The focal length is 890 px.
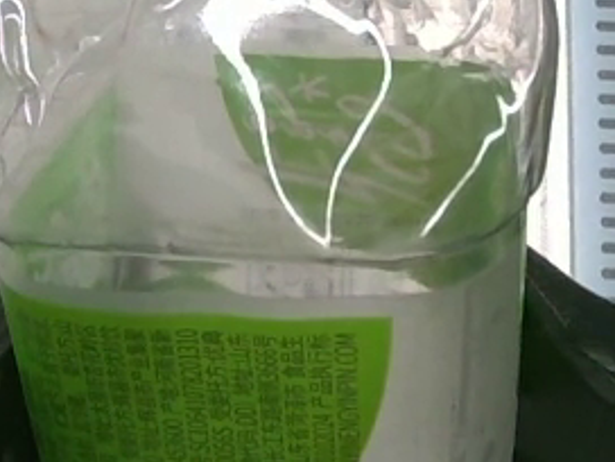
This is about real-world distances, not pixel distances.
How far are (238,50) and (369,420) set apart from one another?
1.26 inches

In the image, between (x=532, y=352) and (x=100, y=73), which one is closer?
(x=100, y=73)

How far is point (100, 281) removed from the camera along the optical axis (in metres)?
0.072

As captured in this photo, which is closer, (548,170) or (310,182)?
(310,182)

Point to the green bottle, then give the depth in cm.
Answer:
(258,252), 6.9 cm

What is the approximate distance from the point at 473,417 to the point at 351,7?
0.038 m

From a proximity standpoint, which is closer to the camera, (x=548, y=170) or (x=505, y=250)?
(x=505, y=250)

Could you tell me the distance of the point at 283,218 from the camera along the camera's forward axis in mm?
68

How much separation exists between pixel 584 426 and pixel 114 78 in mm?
50

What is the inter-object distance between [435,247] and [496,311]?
13mm

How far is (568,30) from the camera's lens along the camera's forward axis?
394 millimetres

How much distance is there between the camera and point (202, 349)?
0.237 ft

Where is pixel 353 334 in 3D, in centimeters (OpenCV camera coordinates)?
(0.4, 0.8, 7.1)

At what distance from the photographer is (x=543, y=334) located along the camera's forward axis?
0.297ft

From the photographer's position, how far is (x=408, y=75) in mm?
69

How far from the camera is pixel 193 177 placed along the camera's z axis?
6.8 centimetres

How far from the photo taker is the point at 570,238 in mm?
390

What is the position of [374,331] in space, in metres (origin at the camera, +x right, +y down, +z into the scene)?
(0.005, 0.008, 0.072)
